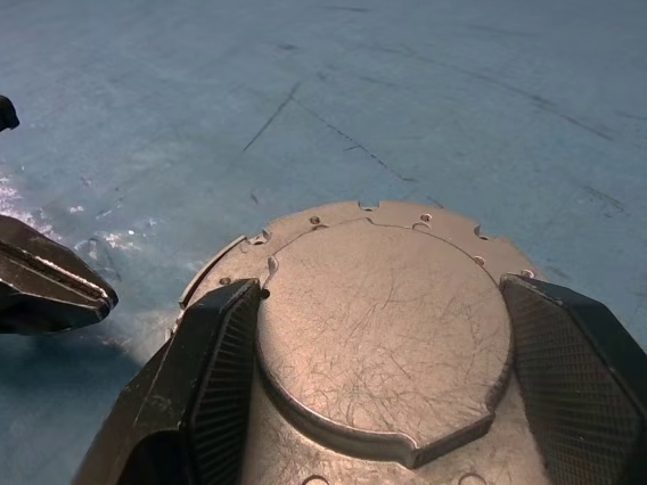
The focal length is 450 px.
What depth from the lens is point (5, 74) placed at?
0.968ft

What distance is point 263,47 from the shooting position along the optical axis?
11.23 inches

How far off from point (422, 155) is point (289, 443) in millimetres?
151

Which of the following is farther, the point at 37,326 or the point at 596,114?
the point at 596,114

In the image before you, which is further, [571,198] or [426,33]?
[426,33]

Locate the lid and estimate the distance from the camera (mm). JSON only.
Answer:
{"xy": [385, 334], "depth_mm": 93}

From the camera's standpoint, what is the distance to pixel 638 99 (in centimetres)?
21.5

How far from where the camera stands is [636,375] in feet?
0.209

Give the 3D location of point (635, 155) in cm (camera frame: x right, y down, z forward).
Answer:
(13.5, -3.8, 19.1)

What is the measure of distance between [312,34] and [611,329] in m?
0.269

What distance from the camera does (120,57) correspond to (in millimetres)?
296

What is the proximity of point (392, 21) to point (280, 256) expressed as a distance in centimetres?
24.1

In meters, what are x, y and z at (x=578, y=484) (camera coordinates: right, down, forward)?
(0.041, 0.039, 0.070)

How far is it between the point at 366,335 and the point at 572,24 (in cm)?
27.3

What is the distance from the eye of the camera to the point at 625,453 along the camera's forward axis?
2.40 inches

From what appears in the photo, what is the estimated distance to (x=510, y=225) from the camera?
171 millimetres

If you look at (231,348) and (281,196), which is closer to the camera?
(231,348)

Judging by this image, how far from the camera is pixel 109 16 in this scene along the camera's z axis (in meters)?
0.343
